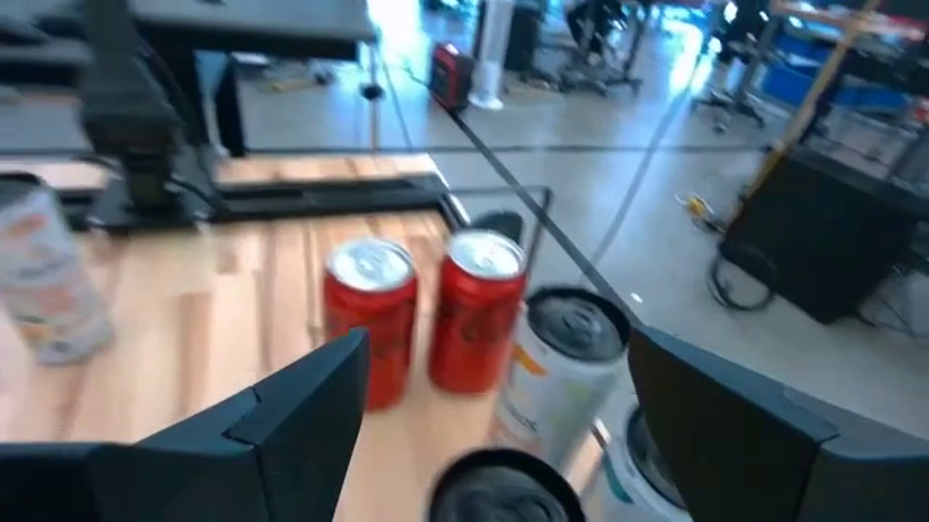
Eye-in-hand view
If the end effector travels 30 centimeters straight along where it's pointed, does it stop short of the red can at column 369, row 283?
No.

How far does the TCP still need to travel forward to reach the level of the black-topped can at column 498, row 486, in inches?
The black-topped can at column 498, row 486 is 1.2 inches ahead.

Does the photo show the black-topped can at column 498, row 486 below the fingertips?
Yes.

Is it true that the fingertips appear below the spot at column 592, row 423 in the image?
No.

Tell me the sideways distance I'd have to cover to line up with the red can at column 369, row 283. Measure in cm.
It's 6.7 centimeters to the left.

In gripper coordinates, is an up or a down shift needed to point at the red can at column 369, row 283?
Shift down.

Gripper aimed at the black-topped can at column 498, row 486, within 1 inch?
No.

